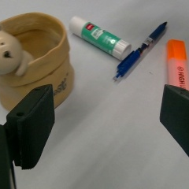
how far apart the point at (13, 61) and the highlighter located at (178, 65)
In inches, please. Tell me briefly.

About 7.5 inches apart.

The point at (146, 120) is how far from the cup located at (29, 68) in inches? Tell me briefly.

5.2 inches or so.

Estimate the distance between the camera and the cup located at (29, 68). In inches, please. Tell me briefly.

Around 5.1 inches.

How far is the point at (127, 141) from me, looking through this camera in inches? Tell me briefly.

7.0 inches from the camera.

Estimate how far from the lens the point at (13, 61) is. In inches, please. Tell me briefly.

Looks like 4.4 inches.

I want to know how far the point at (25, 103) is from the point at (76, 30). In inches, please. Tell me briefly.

They're about 7.5 inches apart.

